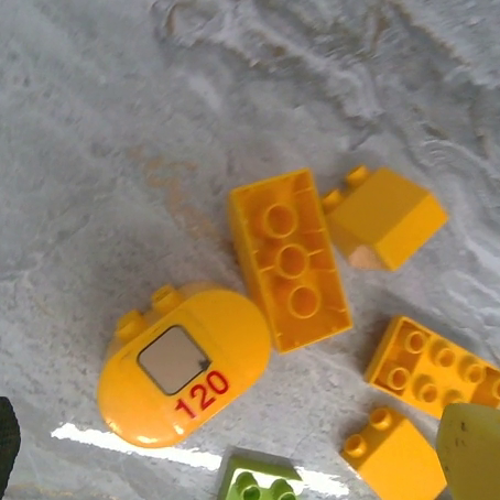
**Question:** Where is the green brick left-right relative to the gripper fingers, and how far? Reply in plain English.
**Answer:** To be in line with the green brick, the fingertips should slide 15 millimeters right.

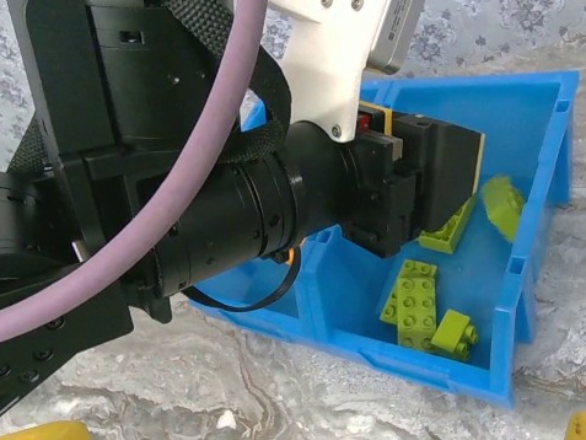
**Question:** Where is the blue bin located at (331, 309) left-right relative to the gripper fingers, and how far? Reply in plain English.
**Answer:** To be in line with the blue bin, the fingertips should slide 6 millimeters right.

